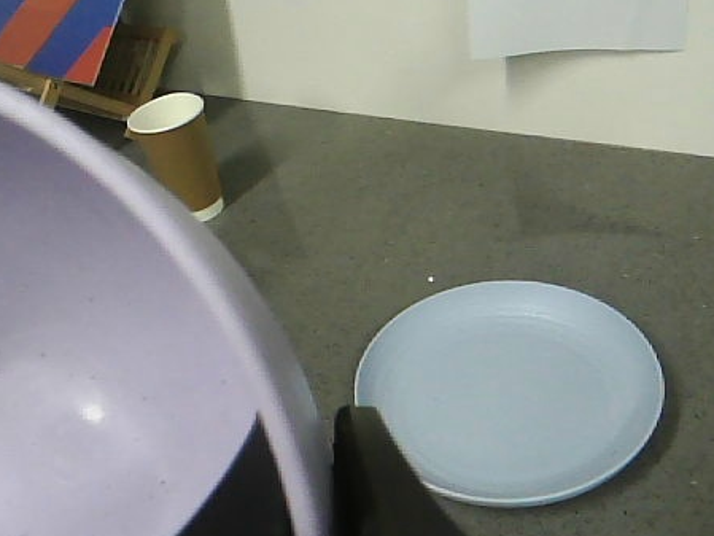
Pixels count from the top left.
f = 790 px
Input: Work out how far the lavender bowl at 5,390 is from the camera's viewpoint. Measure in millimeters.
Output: 159 mm
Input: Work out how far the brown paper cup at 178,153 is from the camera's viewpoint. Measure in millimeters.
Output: 848 mm
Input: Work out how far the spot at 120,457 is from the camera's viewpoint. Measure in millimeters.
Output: 157 mm
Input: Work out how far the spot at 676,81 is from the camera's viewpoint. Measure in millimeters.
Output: 808 mm
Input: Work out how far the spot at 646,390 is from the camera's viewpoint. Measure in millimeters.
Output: 570 mm
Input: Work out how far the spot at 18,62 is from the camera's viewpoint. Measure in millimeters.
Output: 1026 mm
